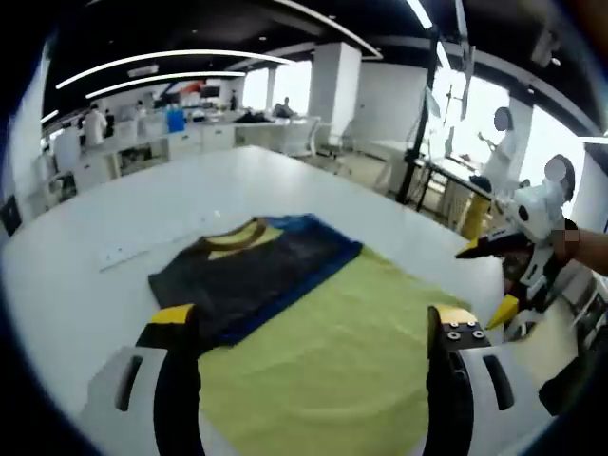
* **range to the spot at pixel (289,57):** 438.8 cm.
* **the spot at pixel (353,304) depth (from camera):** 25.5 cm.
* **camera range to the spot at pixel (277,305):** 23.7 cm.
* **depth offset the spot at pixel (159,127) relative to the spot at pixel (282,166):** 74.2 cm.
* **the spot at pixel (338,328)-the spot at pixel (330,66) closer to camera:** The spot at pixel (338,328).
